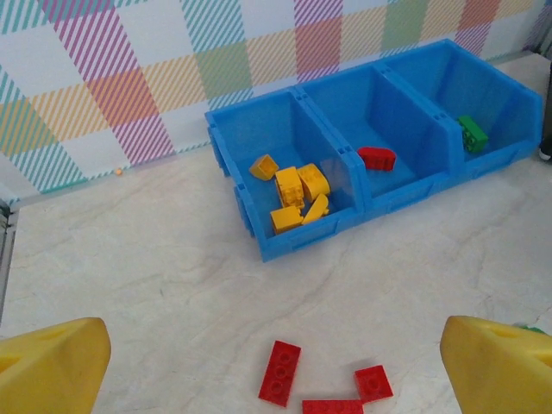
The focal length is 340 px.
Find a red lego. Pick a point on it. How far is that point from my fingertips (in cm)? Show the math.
Where the fingertips would meet: at (274, 336), depth: about 9.3 cm
Red lego: at (274, 392), depth: about 36.6 cm
Forward = object depth - fingertip depth = 36.6 - 9.3 = 27.3 cm
Right of the fingertips: about 0.3 cm
Down from the fingertips: about 16.5 cm
Straight-line distance = sqrt(forward^2 + right^2 + down^2) = sqrt(27.3^2 + 0.3^2 + 16.5^2) = 31.9 cm
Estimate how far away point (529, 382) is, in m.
0.063
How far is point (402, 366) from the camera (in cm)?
38.8
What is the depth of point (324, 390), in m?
0.380
